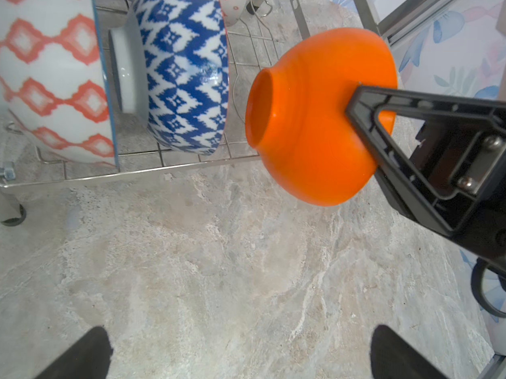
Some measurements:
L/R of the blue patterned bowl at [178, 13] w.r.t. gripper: Left
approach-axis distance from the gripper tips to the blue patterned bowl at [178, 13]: 10.6 cm
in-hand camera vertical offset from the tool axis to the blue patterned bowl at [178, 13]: Up by 9.9 cm
